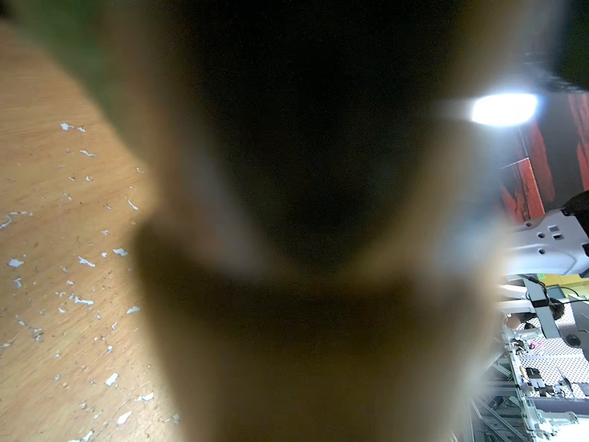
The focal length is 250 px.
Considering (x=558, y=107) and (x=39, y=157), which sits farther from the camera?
(x=558, y=107)

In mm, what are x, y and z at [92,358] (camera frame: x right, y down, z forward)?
(-155, 99, 198)

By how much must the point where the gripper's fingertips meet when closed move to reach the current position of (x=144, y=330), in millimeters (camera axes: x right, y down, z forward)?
(-139, 41, 133)

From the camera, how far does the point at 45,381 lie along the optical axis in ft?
0.58

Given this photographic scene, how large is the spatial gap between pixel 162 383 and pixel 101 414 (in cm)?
4.3

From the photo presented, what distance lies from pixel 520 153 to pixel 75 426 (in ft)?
2.40

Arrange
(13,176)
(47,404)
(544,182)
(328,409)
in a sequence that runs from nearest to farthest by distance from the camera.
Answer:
(328,409) → (47,404) → (13,176) → (544,182)

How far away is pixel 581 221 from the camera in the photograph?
0.950 ft

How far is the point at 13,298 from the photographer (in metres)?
0.18

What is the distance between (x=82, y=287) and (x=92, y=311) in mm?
19

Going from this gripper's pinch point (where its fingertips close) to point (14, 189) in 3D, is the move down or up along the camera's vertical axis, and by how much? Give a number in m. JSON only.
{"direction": "up", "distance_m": 0.073}

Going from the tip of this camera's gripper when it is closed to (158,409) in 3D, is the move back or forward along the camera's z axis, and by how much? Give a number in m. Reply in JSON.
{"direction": "forward", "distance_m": 0.123}

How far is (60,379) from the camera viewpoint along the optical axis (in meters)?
0.18

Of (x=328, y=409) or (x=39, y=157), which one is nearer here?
(x=328, y=409)

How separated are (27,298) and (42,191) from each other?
78 mm

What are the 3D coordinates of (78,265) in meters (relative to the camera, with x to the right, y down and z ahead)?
(-0.175, 0.034, 0.210)

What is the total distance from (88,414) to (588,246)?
1.744ft

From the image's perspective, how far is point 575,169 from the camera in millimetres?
455

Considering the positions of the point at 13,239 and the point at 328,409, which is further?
the point at 13,239

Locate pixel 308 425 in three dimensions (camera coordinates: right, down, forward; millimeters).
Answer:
(4, 57, 72)

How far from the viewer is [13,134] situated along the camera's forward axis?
20.6 cm

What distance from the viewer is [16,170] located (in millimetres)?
201

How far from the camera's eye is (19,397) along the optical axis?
168mm

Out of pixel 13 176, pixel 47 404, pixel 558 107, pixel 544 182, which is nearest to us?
pixel 47 404

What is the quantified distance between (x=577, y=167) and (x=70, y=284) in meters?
0.78

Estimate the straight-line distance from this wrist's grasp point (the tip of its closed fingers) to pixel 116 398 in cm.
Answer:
19.5

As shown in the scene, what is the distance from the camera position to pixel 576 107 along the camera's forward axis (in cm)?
41.6
